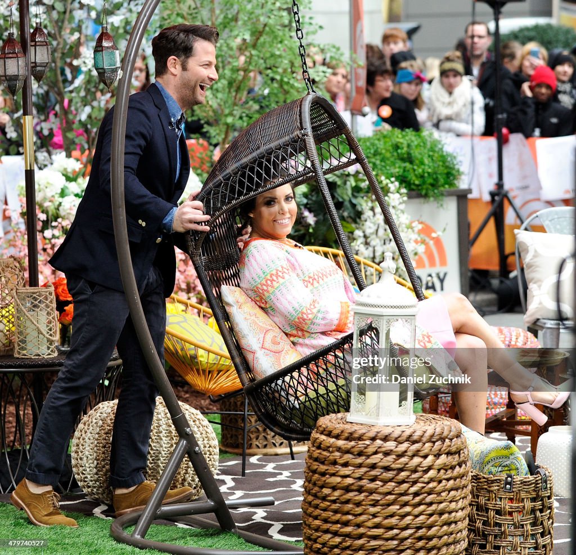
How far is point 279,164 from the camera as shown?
607 cm

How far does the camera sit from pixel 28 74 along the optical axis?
7.71 m

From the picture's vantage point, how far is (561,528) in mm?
6387

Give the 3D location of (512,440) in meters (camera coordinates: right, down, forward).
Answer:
(0.93, 0.67, 7.91)

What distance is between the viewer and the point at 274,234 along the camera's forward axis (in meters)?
6.78

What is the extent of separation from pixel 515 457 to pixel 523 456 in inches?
30.6

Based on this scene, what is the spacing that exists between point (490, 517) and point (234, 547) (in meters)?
1.07

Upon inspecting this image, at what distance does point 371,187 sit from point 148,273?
956 mm

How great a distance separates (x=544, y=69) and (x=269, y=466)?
400 inches

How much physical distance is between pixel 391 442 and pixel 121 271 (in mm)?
1371

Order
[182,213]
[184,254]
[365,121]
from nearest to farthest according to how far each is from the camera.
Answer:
[182,213]
[184,254]
[365,121]

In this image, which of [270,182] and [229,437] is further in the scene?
[229,437]

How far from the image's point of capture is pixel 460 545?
4844 mm

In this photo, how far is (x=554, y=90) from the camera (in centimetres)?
1797

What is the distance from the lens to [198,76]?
6.34m

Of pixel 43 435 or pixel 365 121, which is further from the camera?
pixel 365 121

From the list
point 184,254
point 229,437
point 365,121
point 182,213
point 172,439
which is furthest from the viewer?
point 365,121

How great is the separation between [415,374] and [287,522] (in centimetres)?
106

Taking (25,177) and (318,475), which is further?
(25,177)

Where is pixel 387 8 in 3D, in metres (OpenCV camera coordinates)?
(1.86, -5.04, 35.81)

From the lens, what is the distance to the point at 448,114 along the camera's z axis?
16766 mm

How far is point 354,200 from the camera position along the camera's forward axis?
1195 cm

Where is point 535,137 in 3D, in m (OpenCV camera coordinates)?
(2.19, -1.24, 16.92)
